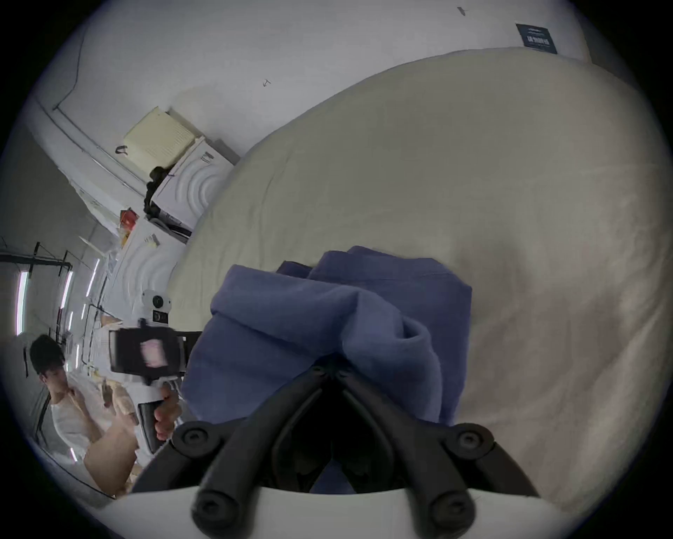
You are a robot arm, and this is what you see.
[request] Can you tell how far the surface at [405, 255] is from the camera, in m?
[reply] 0.132
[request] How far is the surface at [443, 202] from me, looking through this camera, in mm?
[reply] 131
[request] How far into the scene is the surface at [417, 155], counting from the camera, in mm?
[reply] 168
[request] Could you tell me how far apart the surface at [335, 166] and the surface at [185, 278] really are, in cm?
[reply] 59.3
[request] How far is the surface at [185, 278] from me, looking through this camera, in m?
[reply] 0.528
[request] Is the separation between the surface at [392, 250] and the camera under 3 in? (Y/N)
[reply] N
